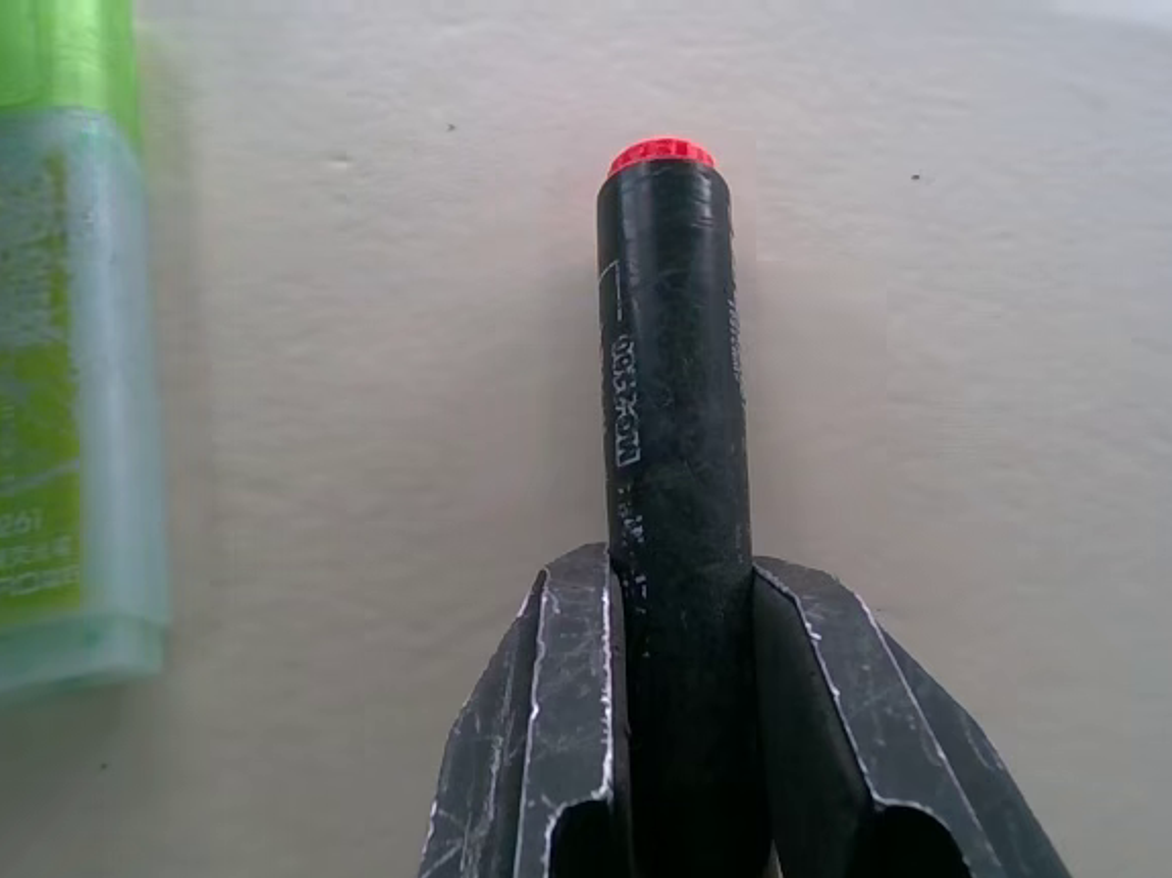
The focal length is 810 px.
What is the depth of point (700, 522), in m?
0.091
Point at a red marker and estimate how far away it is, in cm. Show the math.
Position in the image: (673, 508)
Endpoints: (608, 523), (748, 515)
Apparent size = √((748 − 608)² + (523 − 515)²) = 140 px
Real size ≈ 1.6 cm
Depth = focal length × real size / apparent size = 810 × 1.6 / 140 = 9.3 cm
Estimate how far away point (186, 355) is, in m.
0.108
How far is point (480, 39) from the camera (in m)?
0.126
